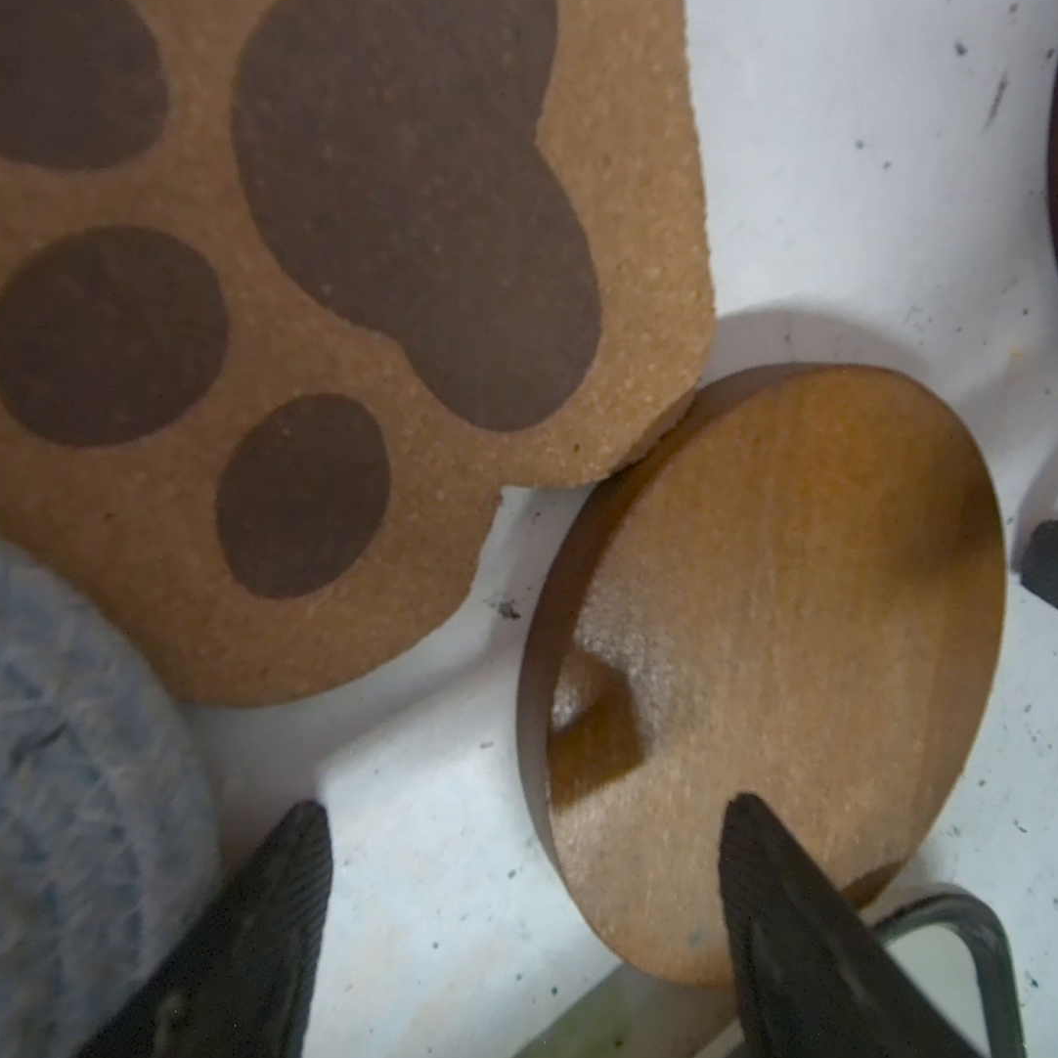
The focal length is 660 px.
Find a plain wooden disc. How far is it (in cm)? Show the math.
Position in the image: (765, 635)
Edges: (642, 968), (871, 369)
Span in pixels = sqrt((871 - 642)^2 + (968 - 369)^2) = 641 px
Real span: about 10.5 cm
Distance from the camera = focal length * real span / span in pixels = 660 * 10.5 / 641 = 10.8 cm
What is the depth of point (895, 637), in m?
0.129
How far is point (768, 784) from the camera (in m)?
0.120
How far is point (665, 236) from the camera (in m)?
0.097
